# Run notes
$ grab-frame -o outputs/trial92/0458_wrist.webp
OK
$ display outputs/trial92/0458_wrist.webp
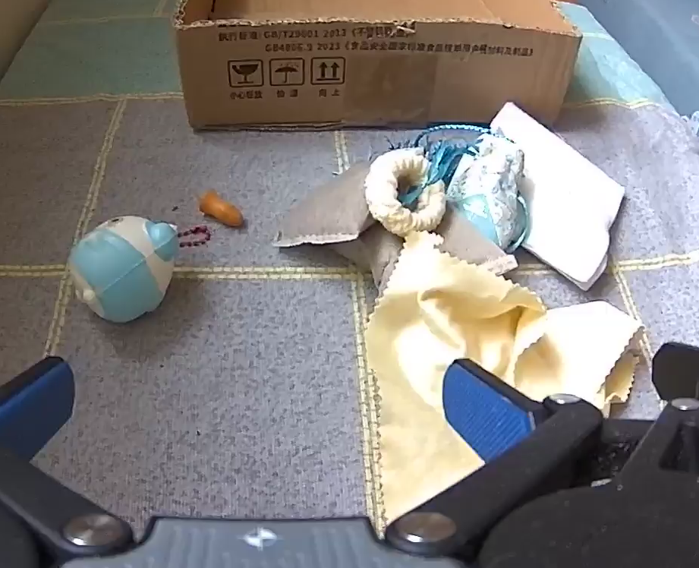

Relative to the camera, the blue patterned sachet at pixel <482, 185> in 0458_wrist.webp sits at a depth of 27 centimeters.
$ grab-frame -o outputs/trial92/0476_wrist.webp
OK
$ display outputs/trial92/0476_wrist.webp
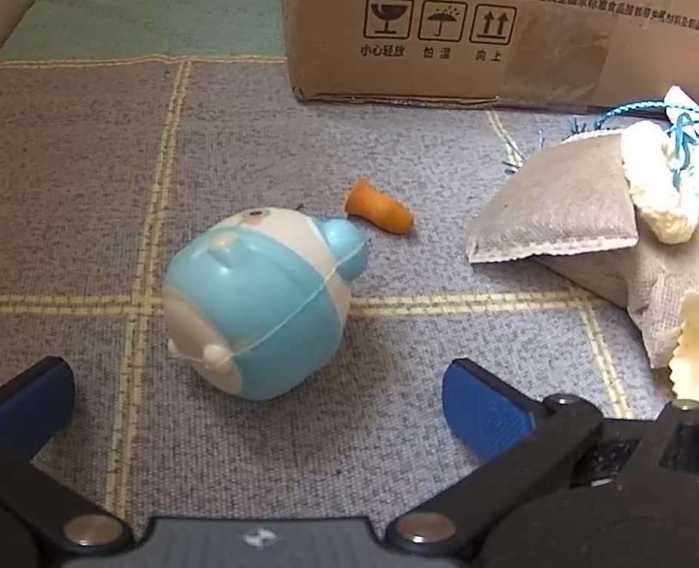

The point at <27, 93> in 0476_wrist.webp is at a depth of 23 centimeters.
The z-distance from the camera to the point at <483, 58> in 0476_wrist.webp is 23 centimeters.
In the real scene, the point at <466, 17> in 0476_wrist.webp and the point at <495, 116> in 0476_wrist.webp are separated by 5 centimeters, point to point.
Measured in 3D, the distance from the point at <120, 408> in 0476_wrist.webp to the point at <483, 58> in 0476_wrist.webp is 20 centimeters.
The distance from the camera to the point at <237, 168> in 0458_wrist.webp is 32 centimeters.
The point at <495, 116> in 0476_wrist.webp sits 25 centimeters from the camera.
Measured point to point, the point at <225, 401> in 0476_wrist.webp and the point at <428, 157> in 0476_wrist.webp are 13 centimeters apart.
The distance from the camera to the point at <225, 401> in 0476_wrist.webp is 15 centimeters.
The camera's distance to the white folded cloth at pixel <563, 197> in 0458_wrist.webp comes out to 29 centimeters.
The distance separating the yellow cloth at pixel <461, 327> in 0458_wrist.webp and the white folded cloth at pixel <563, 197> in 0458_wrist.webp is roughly 11 centimeters.
